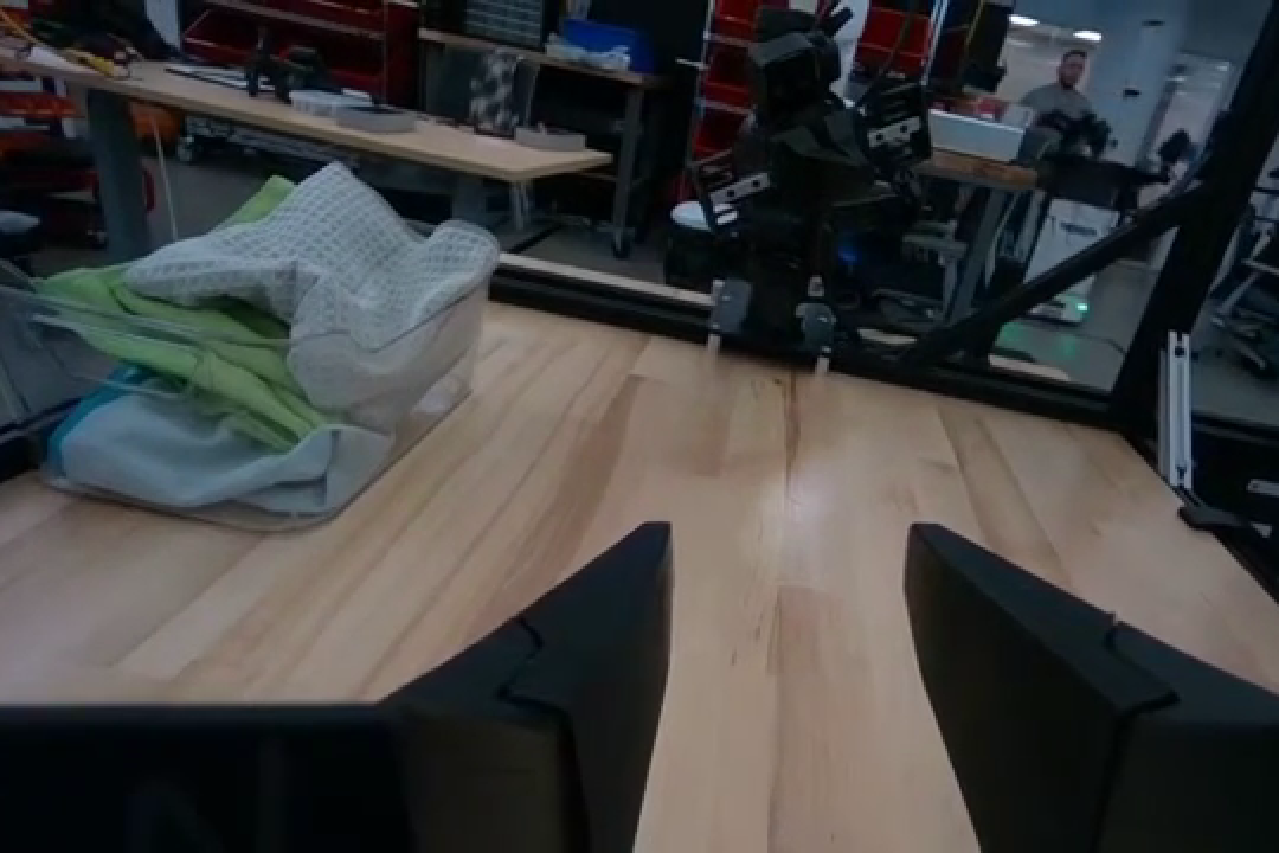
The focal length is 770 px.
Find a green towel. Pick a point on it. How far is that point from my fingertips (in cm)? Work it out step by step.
Where the fingertips would meet: at (805, 567), depth ≈ 11.0 cm
Green towel: at (226, 363), depth ≈ 38.9 cm
Forward = object depth − fingertip depth = 38.9 − 11.0 = 27.9 cm
Right of the fingertips ≈ -27.0 cm
Down from the fingertips ≈ -5.5 cm
Straight-line distance = √(forward² + right² + down²) = √(27.9² + (-27.0)² + (-5.5)²) = 39.2 cm
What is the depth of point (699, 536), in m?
0.447
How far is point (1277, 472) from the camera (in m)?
0.753
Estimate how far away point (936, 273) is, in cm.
276.8
